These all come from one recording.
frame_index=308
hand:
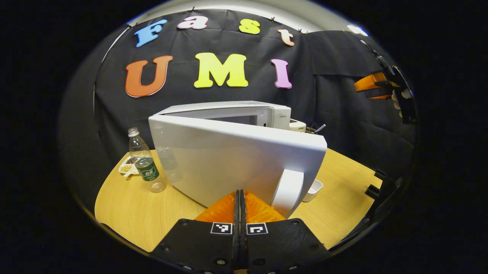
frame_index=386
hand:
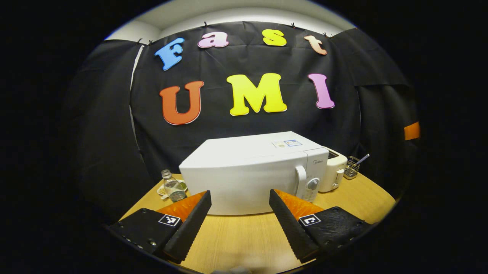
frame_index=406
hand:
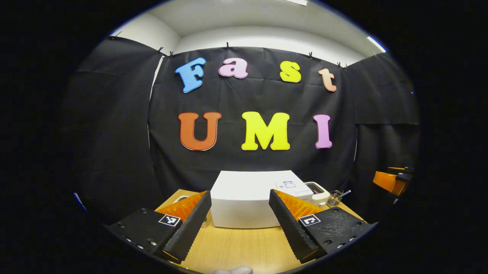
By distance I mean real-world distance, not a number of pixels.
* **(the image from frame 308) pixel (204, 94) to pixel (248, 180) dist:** 62.9 cm
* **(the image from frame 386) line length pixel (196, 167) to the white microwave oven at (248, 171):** 11.8 cm
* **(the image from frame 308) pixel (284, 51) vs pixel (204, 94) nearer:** pixel (204, 94)
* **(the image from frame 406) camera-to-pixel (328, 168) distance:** 76.2 cm
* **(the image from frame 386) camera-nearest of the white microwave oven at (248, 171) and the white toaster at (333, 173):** the white microwave oven
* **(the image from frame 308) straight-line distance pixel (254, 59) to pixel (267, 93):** 30.1 cm
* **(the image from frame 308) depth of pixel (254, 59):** 68.0 cm
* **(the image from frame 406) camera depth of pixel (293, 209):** 9.2 cm
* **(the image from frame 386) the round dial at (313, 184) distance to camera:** 27.8 cm
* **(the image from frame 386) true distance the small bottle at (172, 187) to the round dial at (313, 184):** 39.6 cm
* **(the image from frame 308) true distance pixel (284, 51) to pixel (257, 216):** 115.7 cm
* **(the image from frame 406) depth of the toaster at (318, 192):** 45.6 cm
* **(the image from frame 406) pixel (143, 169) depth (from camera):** 61.8 cm
